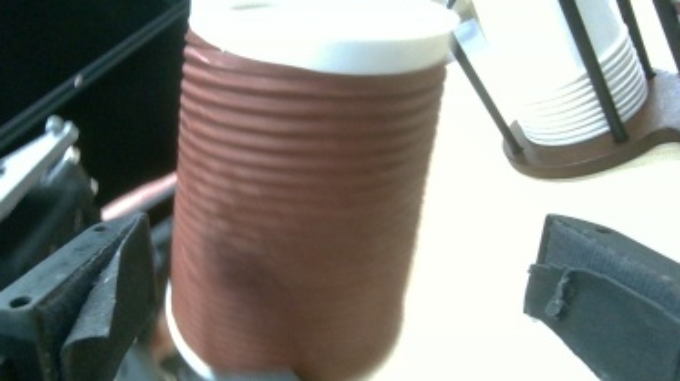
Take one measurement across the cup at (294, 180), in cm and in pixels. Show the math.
True span ~ 6.7 cm
Endpoints: (178, 169), (423, 193)
Span in pixels = sqrt((423 - 178)**2 + (193 - 169)**2) = 246 px
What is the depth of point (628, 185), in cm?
22.8
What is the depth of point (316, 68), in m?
0.08
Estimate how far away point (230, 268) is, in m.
0.11
